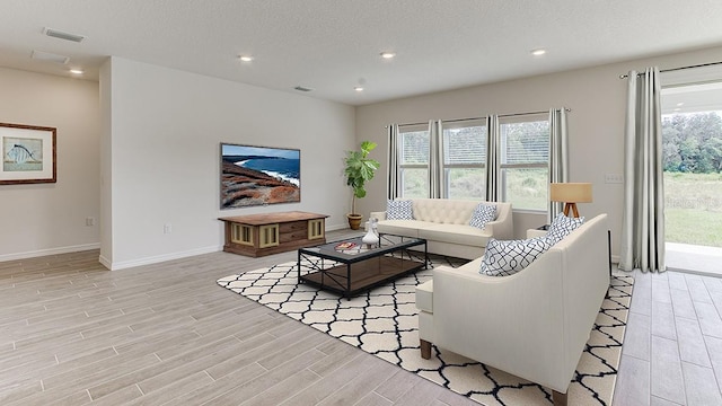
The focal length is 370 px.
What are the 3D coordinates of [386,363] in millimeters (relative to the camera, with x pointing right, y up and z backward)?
(159, -1009, -2309)

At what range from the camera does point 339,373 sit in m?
2.20

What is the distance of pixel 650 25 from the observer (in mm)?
3531

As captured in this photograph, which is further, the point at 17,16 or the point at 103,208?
the point at 103,208

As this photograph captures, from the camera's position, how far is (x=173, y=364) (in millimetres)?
2299

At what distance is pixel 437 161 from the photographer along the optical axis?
6.50 metres

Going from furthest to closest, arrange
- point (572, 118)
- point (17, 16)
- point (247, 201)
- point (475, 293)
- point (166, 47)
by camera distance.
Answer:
1. point (247, 201)
2. point (572, 118)
3. point (166, 47)
4. point (17, 16)
5. point (475, 293)

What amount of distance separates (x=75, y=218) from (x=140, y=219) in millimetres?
1719

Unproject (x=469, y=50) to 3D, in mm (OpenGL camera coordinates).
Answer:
(1258, 1767, -4250)

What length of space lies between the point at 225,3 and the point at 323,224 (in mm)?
3748

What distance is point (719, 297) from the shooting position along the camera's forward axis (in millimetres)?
3527

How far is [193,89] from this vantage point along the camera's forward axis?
5.27 meters

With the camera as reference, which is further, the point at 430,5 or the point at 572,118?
the point at 572,118

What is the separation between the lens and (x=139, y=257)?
4793 mm

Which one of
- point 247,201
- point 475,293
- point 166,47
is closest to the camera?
point 475,293

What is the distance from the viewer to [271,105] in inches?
248

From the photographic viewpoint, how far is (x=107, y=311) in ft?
10.4

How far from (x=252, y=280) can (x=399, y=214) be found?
266 centimetres

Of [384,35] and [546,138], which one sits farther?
[546,138]

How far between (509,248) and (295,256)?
12.1ft

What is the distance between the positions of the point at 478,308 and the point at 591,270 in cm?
107

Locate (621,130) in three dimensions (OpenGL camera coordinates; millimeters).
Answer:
(3354, 938, -4742)

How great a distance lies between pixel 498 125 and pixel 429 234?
2.18 metres
